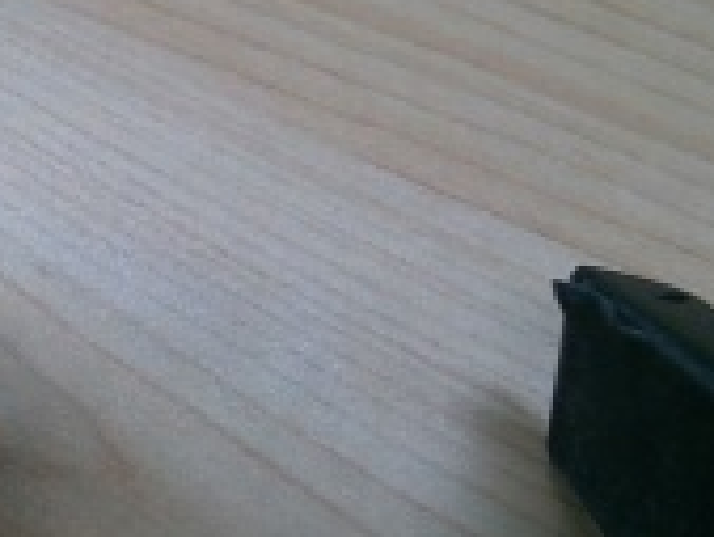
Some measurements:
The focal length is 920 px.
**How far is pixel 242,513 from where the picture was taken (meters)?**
0.102 meters

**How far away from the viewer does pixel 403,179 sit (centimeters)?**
12.8 centimeters

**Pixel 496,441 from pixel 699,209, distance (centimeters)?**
4.5 centimeters

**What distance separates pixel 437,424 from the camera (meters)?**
0.111 meters

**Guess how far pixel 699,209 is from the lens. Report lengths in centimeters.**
13.2 centimeters

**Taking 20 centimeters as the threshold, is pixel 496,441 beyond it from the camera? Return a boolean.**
false

